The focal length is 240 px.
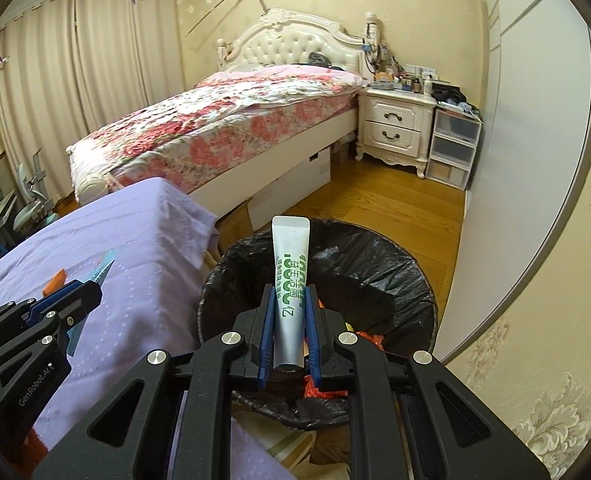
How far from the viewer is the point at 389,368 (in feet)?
0.213

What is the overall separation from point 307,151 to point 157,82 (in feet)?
8.117

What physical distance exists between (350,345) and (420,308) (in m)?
0.211

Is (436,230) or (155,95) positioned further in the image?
(155,95)

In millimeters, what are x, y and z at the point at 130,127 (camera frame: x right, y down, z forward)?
(-775, -525, 852)

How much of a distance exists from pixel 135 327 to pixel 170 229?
0.539 feet

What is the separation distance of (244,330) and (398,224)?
122.8cm

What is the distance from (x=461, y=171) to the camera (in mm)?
1306

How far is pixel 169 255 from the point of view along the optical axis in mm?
247

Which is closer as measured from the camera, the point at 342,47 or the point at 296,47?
the point at 342,47

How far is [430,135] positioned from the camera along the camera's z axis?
1.302 metres

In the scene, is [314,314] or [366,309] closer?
[314,314]

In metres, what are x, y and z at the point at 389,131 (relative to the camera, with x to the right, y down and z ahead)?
(0.633, -0.721, 1.419)

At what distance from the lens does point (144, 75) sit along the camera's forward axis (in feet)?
6.405

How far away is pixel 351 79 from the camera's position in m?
1.248

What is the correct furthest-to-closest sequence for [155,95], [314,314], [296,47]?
[155,95] → [296,47] → [314,314]

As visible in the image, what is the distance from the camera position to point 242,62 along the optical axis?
205.6 centimetres

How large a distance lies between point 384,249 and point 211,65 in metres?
3.287

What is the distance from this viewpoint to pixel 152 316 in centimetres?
16.5

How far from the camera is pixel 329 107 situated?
1.198 metres

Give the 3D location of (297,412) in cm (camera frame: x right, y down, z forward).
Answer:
(0.2, 14.7, 16.8)

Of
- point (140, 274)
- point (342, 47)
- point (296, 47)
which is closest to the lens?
point (140, 274)

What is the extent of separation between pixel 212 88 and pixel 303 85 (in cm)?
101.7
